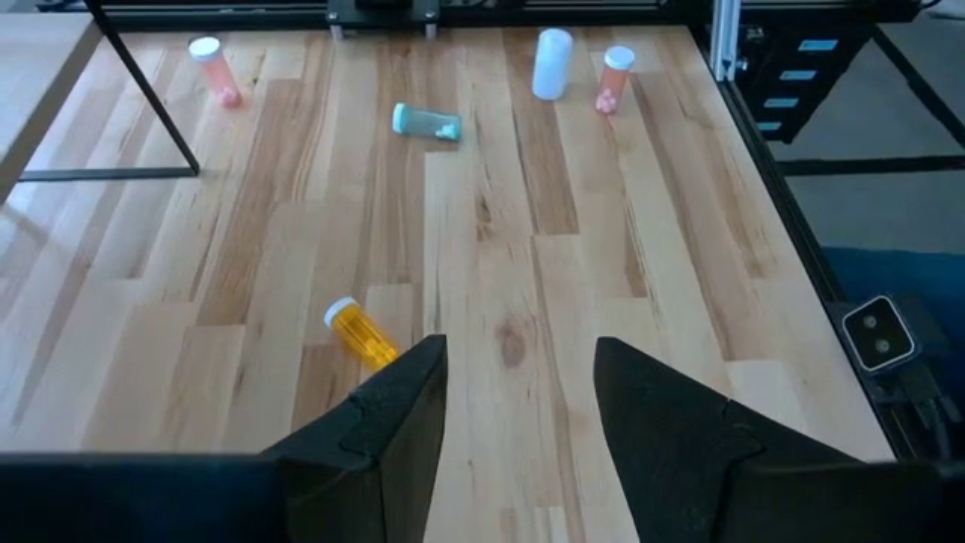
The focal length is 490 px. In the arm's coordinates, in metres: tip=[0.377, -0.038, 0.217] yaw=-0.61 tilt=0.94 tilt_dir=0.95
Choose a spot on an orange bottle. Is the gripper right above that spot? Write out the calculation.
Orange bottle: pixel (350, 323)
Where the gripper would land: (498, 515)
Error right in the image ≈ -0.102 m
Error up in the image ≈ 0.119 m
Image right, in the arm's axes = (cos(yaw), sin(yaw)) = (cos(-0.61), sin(-0.61)) = (0.820, -0.573)
Image up, in the arm's axes = (-sin(yaw), cos(yaw)) = (0.573, 0.820)
Move = error right × image right + error up × image up = -0.102 × (0.820, -0.573) + 0.119 × (0.573, 0.820) = (-0.015, 0.156) m
New position = tip + move = (0.377, -0.038) + (-0.015, 0.156) = (0.362, 0.118) m
Length of the move = √((-0.015)² + 0.156²) = 0.157 m
Lined up (within 0.02 m)? 0.157 ≥ 0.02, so no
